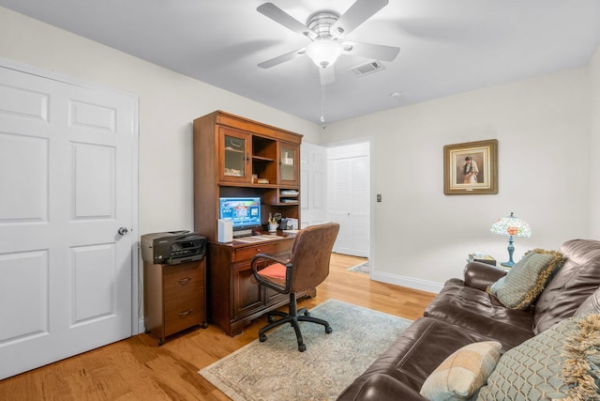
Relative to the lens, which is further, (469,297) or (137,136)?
(137,136)

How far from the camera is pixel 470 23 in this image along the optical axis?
1949 mm

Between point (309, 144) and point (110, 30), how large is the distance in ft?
9.24

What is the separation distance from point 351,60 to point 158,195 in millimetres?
2276

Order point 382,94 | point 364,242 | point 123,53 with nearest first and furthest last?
point 123,53
point 382,94
point 364,242

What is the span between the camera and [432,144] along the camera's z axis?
11.4ft

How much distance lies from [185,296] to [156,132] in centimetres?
159

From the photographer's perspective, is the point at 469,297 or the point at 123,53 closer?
the point at 469,297

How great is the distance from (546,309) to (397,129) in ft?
9.23

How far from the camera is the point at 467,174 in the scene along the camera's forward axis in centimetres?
321

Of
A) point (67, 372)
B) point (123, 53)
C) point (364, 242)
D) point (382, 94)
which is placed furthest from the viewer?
point (364, 242)

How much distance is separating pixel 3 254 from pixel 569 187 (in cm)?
489

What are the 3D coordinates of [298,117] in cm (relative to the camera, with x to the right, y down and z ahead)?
(-2, -135, 427)

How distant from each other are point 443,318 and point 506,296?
53 centimetres

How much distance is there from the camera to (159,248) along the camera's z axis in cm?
221

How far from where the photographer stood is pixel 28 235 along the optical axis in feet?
6.27

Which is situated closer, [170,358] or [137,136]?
[170,358]

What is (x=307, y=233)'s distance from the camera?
2.11 m

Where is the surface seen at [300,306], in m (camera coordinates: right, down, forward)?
(0.01, 1.22, 3.02)

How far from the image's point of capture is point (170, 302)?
7.48 feet

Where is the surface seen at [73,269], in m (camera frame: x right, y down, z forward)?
(-1.81, 0.55, 2.09)

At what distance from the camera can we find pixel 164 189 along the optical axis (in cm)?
262

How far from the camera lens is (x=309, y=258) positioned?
7.31 ft
